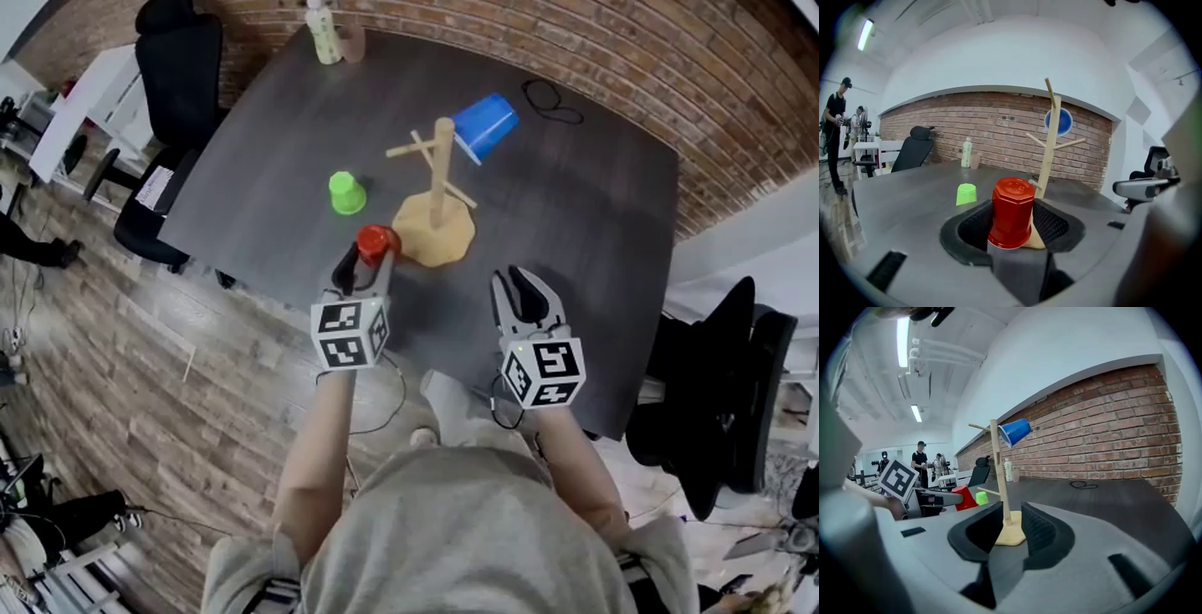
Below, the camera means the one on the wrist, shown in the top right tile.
**Question:** Pixel (1043, 202) or pixel (1046, 155): which one is farther away from the camera?
**Answer:** pixel (1046, 155)

**Question:** What's the distance between the red cup located at (1011, 210) and pixel (1087, 95)?
**Answer:** 37.7 in

**Question:** Please compare the red cup located at (1011, 210) and pixel (944, 128) and say which is nearer to the camera.
**Answer:** the red cup located at (1011, 210)

**Question:** Pixel (1046, 113) is how far from the camera?
**Answer:** 28.5 in

**Question:** distance pixel (994, 110) and pixel (1046, 113)
**Answer:** 18.4 in

**Question:** Depth reading at pixel (994, 110)?
**Answer:** 30.3 in

